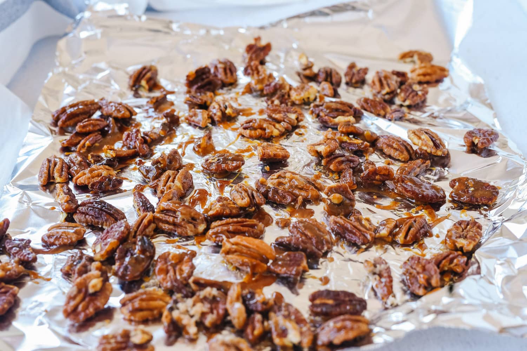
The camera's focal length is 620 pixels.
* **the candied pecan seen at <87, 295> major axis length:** 1 inch
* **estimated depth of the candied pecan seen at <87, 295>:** 11 inches
